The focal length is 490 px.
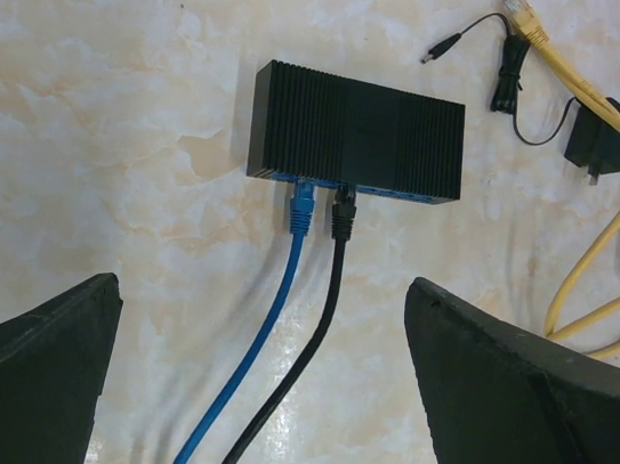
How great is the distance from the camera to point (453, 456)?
11.5 cm

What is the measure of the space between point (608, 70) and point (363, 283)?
294 mm

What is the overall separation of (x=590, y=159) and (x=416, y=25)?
0.578 ft

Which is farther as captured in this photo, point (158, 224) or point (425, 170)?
point (425, 170)

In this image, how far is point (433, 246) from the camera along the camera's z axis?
0.359m

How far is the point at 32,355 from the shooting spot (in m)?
0.089

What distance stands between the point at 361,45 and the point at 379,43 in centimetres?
1.5

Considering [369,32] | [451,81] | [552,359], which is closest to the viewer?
[552,359]

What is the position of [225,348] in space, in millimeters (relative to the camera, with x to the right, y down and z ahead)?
(-51, 70, 294)

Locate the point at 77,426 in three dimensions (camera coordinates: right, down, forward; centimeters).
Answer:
(-5.5, 4.6, 11.2)

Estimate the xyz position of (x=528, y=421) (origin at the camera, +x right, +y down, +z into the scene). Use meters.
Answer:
(0.035, 0.031, 0.084)

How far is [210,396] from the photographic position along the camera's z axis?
0.289 m

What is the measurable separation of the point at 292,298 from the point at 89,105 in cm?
16.7

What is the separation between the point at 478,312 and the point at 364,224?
0.222 m

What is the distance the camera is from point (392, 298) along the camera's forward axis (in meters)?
0.344

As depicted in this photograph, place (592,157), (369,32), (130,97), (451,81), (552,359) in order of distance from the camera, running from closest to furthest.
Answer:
(552,359) → (130,97) → (369,32) → (451,81) → (592,157)

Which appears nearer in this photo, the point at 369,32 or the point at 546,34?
the point at 369,32

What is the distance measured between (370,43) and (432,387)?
27.5cm

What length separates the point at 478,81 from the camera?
1.251 feet

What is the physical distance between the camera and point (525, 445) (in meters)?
0.085

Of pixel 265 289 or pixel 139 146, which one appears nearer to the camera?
pixel 139 146

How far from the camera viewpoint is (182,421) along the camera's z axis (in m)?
0.282

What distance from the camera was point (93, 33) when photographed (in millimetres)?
267
